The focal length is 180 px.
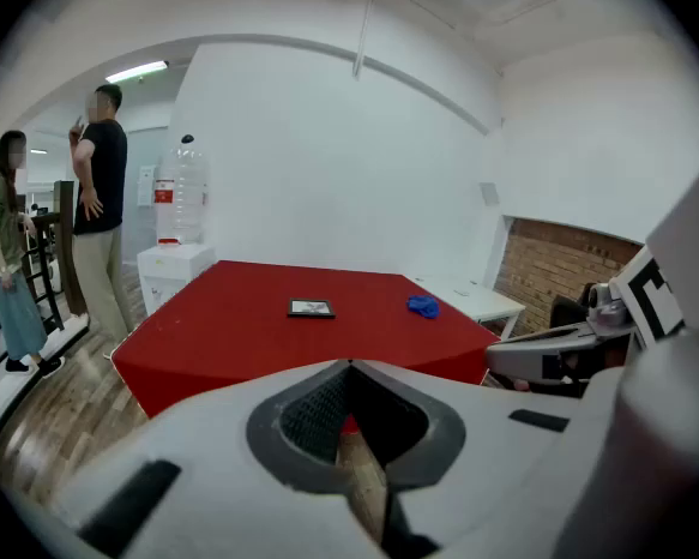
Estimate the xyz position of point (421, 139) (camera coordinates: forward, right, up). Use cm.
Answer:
(102.3, 50.8, 97.8)

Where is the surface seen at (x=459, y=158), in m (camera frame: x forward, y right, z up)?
(1.159, 0.896, 0.968)

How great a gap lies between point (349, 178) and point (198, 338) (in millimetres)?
1047

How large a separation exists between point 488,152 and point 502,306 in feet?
4.475

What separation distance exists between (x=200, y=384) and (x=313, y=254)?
88.3cm

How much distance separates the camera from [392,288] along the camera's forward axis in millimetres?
987

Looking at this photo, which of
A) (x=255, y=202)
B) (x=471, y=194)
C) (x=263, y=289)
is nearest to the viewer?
(x=263, y=289)

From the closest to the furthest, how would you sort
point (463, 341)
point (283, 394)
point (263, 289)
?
point (283, 394) → point (463, 341) → point (263, 289)

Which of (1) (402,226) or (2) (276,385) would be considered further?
(1) (402,226)

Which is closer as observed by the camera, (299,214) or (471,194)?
(299,214)

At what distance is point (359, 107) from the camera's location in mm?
843

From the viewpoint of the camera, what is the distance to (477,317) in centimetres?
86.1

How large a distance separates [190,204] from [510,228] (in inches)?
96.09

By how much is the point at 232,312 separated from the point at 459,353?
722mm

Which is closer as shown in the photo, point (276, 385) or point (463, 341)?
point (276, 385)

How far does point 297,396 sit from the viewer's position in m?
0.065

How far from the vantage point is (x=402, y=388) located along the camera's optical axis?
2.75 inches

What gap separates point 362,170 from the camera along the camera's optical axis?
0.992m

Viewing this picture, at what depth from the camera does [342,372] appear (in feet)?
0.304

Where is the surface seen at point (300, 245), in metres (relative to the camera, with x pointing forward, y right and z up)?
(1.032, -0.290, 0.201)

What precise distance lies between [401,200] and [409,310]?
2.518 feet

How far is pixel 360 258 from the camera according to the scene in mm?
1179

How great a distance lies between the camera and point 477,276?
150.9 cm
